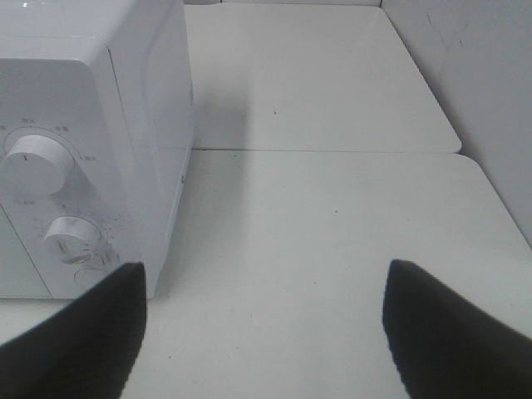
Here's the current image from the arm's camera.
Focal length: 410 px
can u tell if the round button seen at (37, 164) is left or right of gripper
left

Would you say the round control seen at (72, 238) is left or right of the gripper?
left

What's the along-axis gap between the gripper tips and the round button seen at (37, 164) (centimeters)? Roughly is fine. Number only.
15

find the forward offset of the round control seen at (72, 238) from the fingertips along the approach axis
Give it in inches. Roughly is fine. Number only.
7

